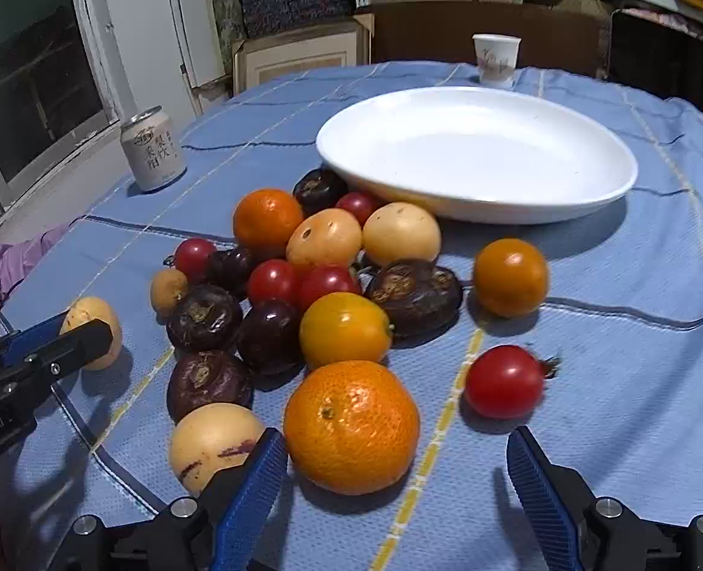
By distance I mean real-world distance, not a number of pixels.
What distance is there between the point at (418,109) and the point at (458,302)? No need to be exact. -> around 268 mm
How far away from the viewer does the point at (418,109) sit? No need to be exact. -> around 354 mm
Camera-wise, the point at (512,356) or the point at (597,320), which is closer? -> the point at (512,356)
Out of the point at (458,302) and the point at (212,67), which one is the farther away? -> the point at (212,67)
